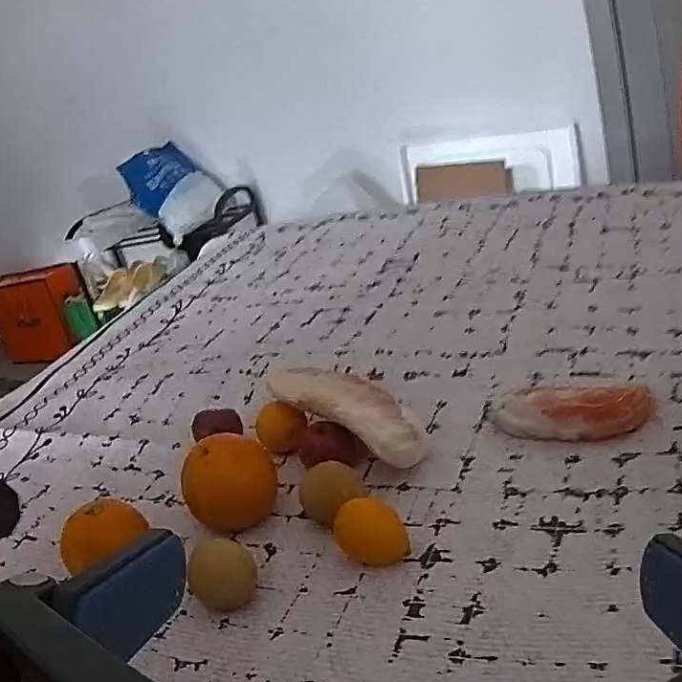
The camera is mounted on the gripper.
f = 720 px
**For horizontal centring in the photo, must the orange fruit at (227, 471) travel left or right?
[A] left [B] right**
[B] right

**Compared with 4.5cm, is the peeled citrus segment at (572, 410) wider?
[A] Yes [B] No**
[B] No

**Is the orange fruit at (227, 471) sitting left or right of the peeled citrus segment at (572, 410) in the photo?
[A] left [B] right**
[A] left

